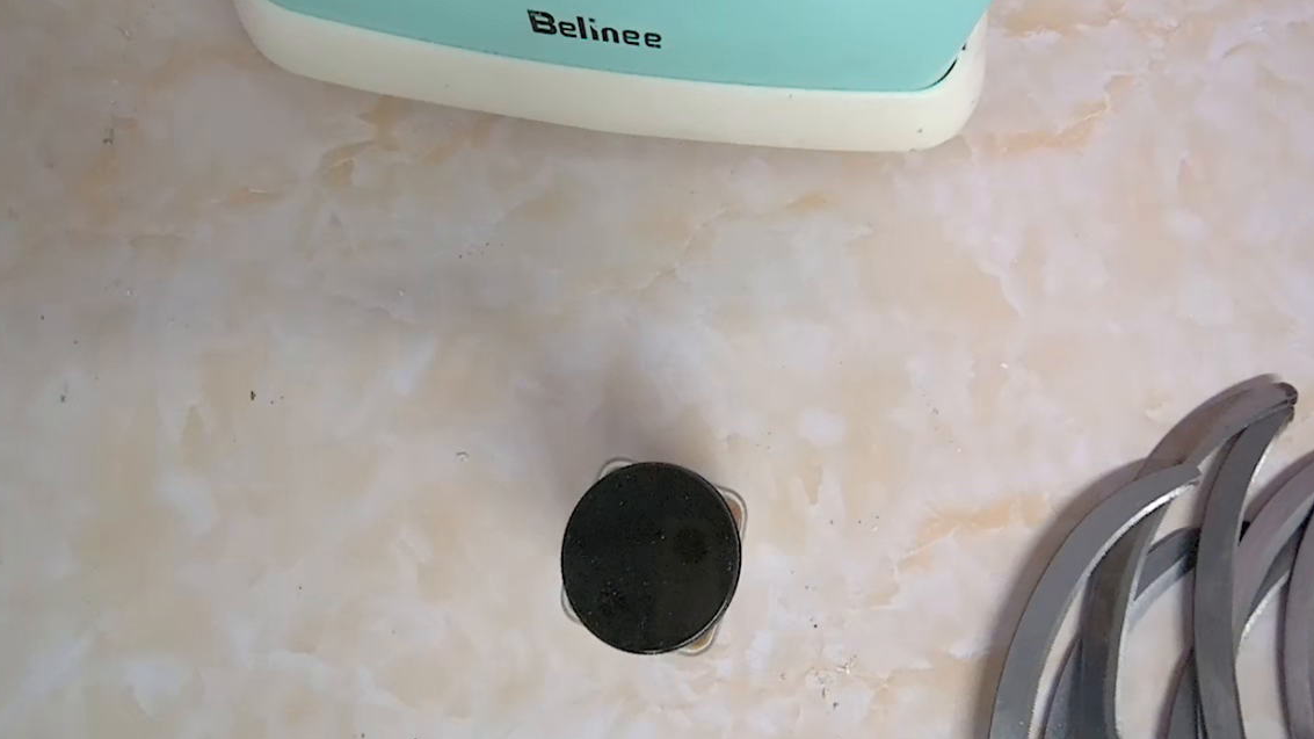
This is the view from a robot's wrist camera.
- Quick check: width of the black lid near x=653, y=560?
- The black lid near x=653, y=560: about 0.042 m.
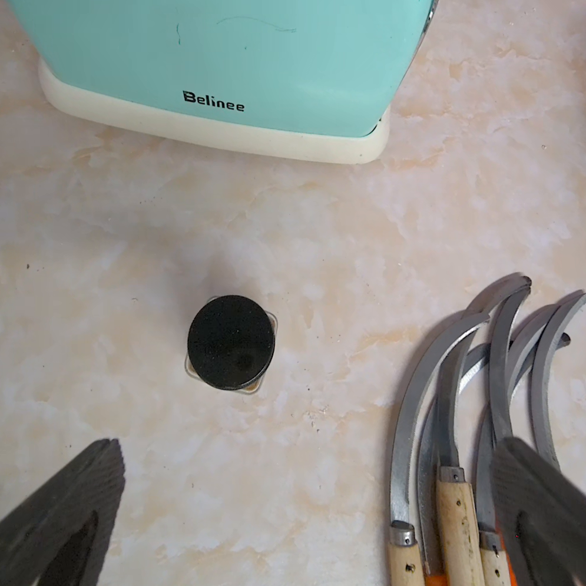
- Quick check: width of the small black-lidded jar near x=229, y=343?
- The small black-lidded jar near x=229, y=343: about 0.042 m.
